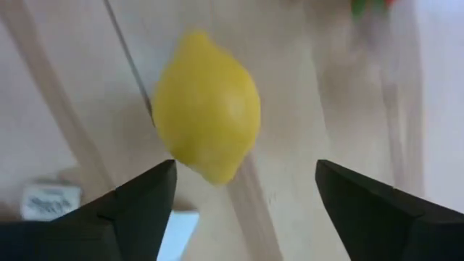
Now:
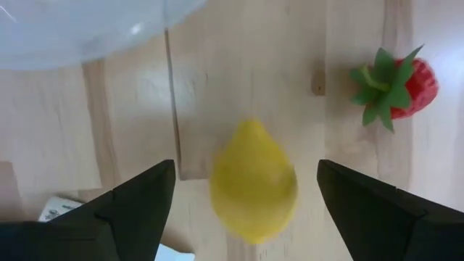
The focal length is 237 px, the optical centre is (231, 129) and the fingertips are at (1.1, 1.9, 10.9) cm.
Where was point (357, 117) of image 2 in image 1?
[346, 17]
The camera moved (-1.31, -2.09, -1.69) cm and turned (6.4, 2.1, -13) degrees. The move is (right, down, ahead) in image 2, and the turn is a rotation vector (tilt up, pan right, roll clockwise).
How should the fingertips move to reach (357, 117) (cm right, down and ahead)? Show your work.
In image 1: (346, 17)
Lens distortion: small
With the camera's turn undone = (346, 17) rotated by (-6.4, -2.1, 13) degrees = (349, 75)
Parallax in y = 75 − 117 = -42 px
Pixels from centre = 75 − 129 = -54 px
Depth = (focal length × move down − pixels from centre × move ahead) ÷ parallax = (237 × (-2.09) − (-54) × (-1.69)) ÷ (-42) = (-495.33 − 91.26) ÷ (-42) = -586.59 ÷ (-42) = 14.0 cm
Right of the camera = (x − centre x) × depth ÷ focal length = (357 − 231) × 14.0 ÷ 237 = 7.4 cm
Down from the camera = (y − centre y) × depth ÷ focal length = (117 − 129) × 14.0 ÷ 237 = -0.7 cm
From the fingertips = (right, down, depth) − fingertips = (7.4, -0.7, 14.0) − (1.1, 1.9, 10.9) = (6.3, -2.6, 3.1) cm
Between the fingers? no
